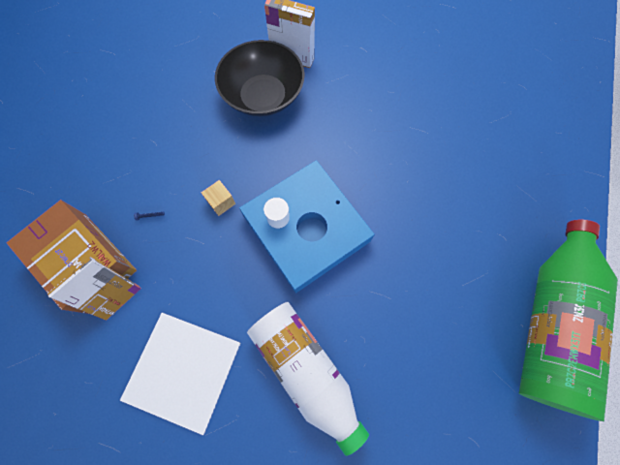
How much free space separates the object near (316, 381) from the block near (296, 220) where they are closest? 1.5 centimeters.
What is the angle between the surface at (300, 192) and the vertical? 90°.
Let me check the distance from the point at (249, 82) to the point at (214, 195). 18.4 centimeters.
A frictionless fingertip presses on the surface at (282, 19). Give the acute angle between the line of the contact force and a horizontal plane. 0°.
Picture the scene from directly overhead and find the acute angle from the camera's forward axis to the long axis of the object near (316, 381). 37°.
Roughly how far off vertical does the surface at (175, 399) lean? 90°.
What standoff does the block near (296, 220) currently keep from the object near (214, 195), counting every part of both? 2.0 centimeters.
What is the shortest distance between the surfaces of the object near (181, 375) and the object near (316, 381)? 2.1 centimeters.
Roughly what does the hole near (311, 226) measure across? 3.6 centimeters.
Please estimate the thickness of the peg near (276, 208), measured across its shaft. 2.6 centimeters.
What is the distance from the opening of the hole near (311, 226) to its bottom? 2.1 centimeters.
